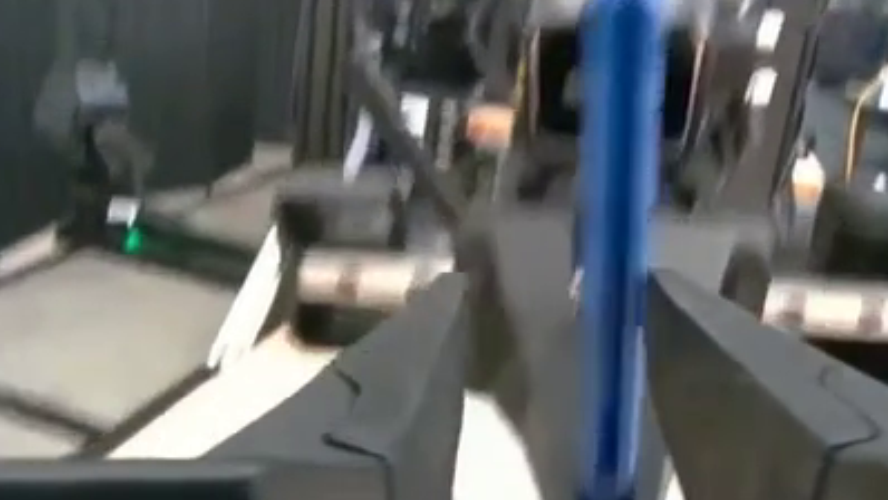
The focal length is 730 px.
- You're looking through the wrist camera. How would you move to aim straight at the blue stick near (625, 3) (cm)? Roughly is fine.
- Right 1 cm, up 4 cm
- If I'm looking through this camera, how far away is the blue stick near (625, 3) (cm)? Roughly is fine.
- ~9 cm
